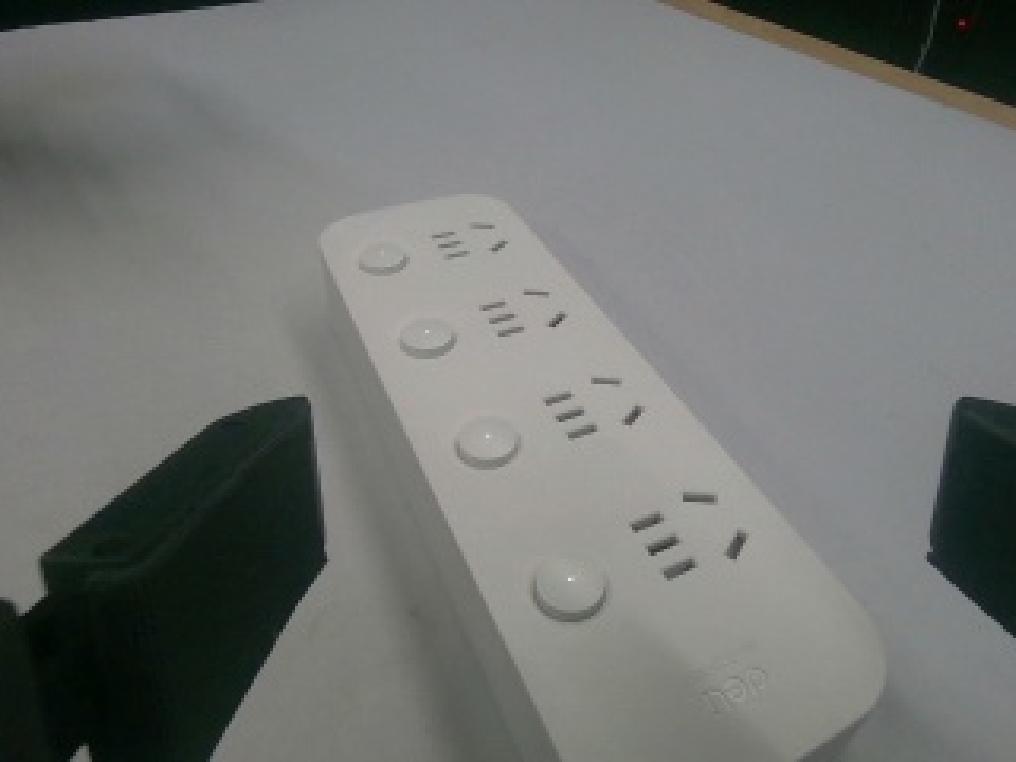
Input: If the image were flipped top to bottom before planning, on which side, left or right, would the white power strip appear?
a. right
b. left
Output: a.
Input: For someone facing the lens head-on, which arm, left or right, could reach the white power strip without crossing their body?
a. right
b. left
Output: b.
